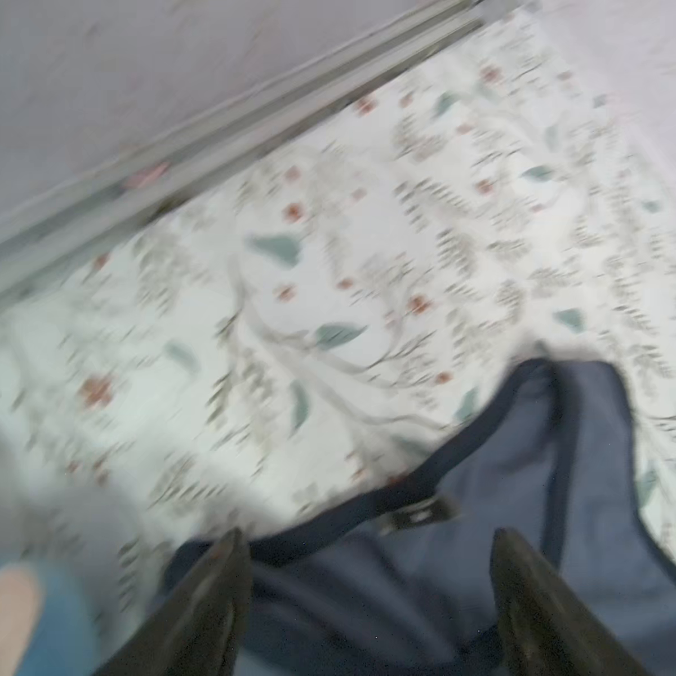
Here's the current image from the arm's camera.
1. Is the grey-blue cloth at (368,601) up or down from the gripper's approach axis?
down
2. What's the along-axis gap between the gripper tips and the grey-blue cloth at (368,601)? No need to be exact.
5 cm
